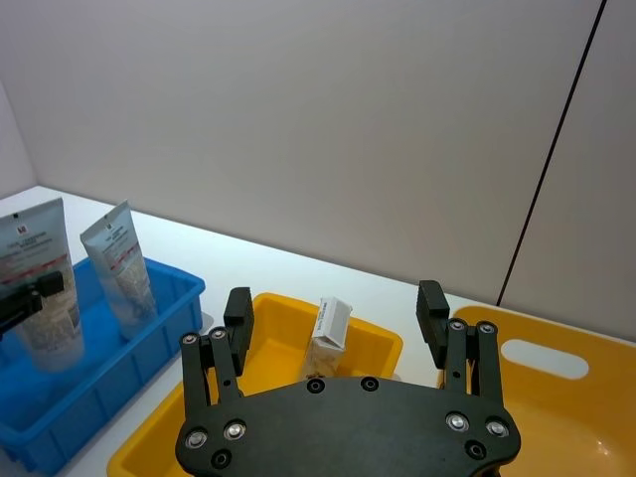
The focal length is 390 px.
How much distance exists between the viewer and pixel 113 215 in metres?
0.391

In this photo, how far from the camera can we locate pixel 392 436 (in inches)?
4.14

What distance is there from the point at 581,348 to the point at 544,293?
0.185 m

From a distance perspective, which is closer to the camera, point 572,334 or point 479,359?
point 479,359

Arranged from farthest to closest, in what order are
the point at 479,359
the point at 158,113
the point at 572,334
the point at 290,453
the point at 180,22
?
the point at 158,113 > the point at 180,22 > the point at 572,334 > the point at 479,359 > the point at 290,453

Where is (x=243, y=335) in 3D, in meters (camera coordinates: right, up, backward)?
(-0.032, -0.041, -0.164)

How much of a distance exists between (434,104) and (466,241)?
19.8 cm

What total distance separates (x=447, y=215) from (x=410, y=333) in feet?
0.563

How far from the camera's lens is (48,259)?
1.089ft

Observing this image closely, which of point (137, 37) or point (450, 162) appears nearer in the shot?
point (450, 162)

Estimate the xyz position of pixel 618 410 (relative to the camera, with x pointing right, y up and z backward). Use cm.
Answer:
(29.8, -17.3, -38.6)

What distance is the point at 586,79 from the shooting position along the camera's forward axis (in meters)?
0.413

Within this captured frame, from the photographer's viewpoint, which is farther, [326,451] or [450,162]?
[450,162]

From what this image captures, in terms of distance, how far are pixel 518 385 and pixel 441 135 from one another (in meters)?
0.306

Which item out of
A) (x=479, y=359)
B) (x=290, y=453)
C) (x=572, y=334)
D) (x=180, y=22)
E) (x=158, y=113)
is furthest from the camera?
(x=158, y=113)

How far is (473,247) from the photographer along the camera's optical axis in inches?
21.92

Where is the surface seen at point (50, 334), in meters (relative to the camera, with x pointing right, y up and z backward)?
(-0.253, -0.091, -0.363)

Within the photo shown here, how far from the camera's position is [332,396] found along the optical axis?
0.118m

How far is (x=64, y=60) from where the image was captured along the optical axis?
646mm

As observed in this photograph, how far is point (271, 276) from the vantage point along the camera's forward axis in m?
0.612

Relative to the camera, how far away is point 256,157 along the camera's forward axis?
609 millimetres

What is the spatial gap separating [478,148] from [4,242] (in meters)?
0.495

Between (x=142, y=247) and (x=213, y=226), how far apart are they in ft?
0.409
